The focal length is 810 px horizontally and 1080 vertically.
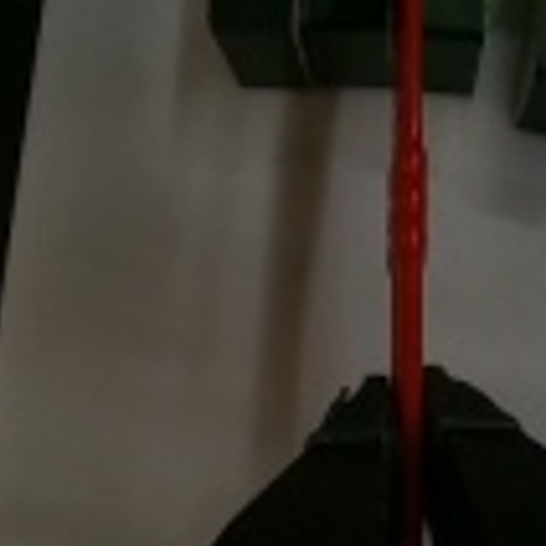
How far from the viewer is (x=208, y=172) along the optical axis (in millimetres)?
217

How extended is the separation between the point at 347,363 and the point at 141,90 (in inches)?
3.09

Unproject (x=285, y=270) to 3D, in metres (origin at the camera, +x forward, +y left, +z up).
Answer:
(0.211, -0.004, 0.000)

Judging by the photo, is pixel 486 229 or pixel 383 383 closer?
pixel 383 383

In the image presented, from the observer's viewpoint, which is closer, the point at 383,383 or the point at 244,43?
the point at 383,383

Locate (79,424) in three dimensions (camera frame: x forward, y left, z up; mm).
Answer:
(216, 50, -30)

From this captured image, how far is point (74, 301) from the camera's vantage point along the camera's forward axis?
219 mm

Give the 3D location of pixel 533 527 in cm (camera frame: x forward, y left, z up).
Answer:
(8.2, -2.7, -2.0)

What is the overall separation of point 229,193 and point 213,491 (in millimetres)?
58

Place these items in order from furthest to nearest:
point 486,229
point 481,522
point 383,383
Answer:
point 486,229 > point 383,383 > point 481,522

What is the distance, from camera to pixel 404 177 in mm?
125

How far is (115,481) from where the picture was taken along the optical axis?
0.213 metres

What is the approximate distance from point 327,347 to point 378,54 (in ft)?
0.187

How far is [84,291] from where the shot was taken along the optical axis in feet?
0.719

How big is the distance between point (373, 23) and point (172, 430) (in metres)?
0.093

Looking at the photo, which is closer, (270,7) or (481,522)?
(481,522)

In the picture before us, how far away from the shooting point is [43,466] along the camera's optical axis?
216 mm

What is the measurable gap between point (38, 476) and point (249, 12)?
10.6 centimetres

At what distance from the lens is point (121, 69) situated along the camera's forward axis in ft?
0.734

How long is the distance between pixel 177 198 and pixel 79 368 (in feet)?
0.139

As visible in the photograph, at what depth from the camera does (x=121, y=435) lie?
0.214 meters

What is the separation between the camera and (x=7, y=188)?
0.227 m

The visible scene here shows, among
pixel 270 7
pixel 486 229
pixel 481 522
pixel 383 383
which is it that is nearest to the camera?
pixel 481 522
